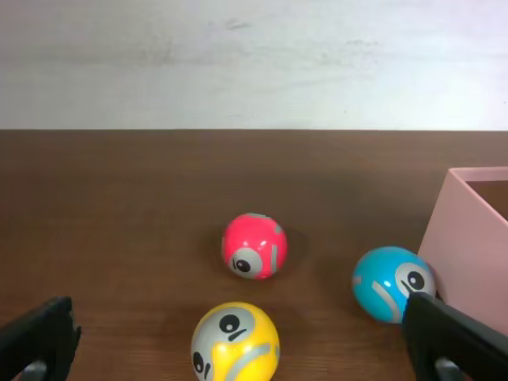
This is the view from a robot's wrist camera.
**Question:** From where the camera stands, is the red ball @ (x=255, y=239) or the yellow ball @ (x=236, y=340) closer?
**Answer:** The yellow ball.

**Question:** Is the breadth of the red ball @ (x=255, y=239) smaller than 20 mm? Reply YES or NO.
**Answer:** NO.

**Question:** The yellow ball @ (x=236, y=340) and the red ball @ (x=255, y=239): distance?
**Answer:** Approximately 101 mm.

